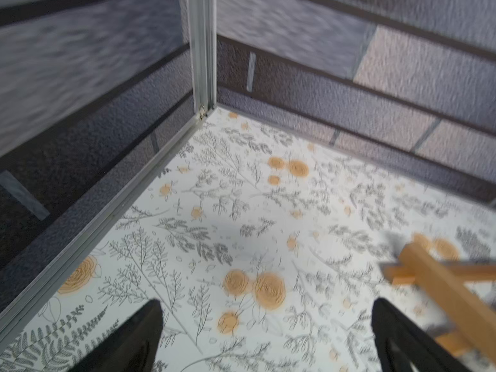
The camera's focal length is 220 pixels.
1. how should u move the fingers to reach the light wooden A-frame easel located at (486, 330) (side, height, depth)
Round it. Use a full sentence.
Measured from the fingertips in the gripper frame, the light wooden A-frame easel located at (486, 330) lies 9 inches to the right, 5 inches down and 3 inches forward.
